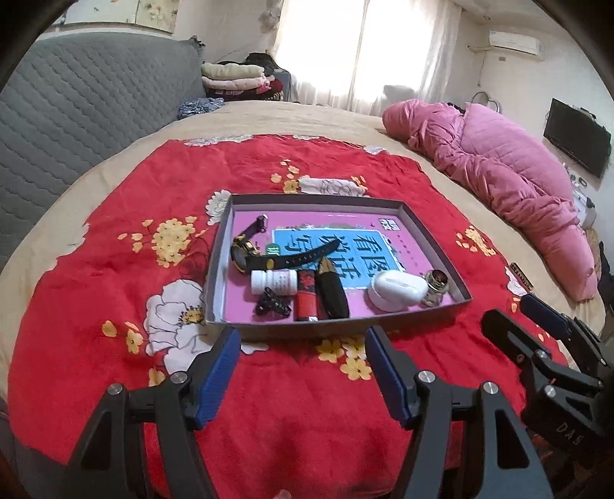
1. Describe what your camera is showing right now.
A tray of small objects sits on a red floral cloth spread over a bed, with gripper fingers in the foreground and a bright curtained window behind.
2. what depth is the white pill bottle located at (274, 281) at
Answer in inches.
9.2
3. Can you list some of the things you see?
Bed, tray of small items, quilt, folded clothes, curtains, wall-mounted screen
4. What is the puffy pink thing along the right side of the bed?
It is a bunched-up pink quilt.
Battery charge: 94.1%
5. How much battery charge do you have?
94.1%
